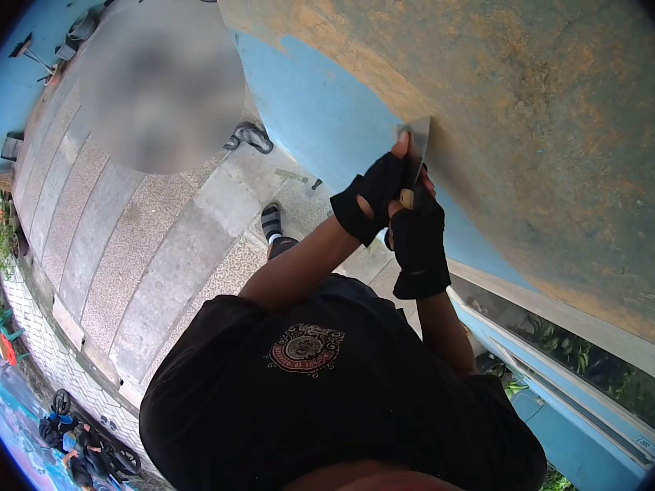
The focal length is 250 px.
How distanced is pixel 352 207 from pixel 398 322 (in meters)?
0.189

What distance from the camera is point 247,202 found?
4.673ft

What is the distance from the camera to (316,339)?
10.48 inches

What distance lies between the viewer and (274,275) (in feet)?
1.266

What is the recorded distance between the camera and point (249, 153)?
4.510ft

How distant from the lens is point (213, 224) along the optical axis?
1.413 meters

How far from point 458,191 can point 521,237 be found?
0.127m

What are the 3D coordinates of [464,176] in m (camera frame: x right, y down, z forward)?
(0.193, -0.098, 0.311)

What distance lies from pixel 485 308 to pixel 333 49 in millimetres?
2082

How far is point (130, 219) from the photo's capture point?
4.311ft

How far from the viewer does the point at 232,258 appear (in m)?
1.465

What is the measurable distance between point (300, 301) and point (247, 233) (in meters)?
1.167

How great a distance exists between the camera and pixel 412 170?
0.316 metres

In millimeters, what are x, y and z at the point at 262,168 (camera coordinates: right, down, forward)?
(-386, -452, 1399)

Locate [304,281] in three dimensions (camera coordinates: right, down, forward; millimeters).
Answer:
(-35, 54, 379)

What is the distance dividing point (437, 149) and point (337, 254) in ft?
0.696

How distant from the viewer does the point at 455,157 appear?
293 millimetres
